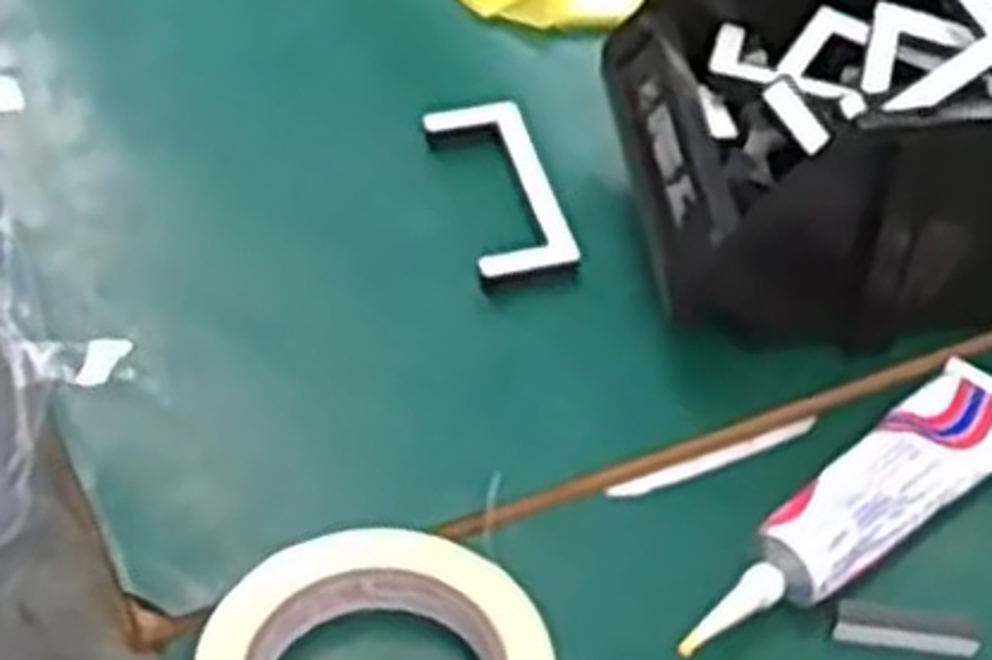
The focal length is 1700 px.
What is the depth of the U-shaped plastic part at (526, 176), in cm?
71.3
